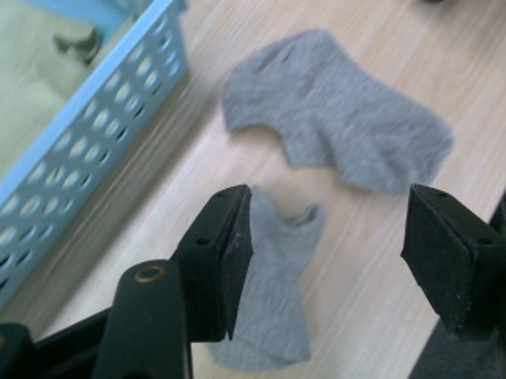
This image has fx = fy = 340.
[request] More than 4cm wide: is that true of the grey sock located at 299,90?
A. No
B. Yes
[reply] B
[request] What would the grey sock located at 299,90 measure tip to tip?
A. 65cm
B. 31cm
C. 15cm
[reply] C
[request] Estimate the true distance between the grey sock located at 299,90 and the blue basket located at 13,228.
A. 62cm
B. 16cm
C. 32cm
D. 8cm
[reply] B
